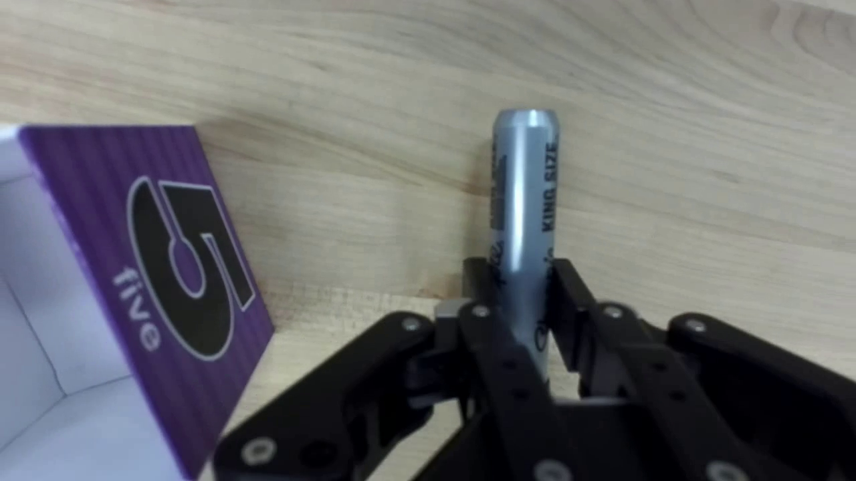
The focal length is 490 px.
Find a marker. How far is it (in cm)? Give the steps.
Location: (525, 180)
Edges: (491, 242), (553, 244)
Size in pixels = sqrt((553 - 491)^2 + (244 - 242)^2) = 62 px
Real size ≈ 2.0 cm
Distance from the camera = focal length * real size / size in pixels = 490 * 2.0 / 62 = 15.8 cm
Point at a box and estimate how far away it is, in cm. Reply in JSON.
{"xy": [193, 267], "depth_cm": 13.4}
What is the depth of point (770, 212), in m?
0.19
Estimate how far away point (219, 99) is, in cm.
16.4
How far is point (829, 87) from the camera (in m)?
0.18
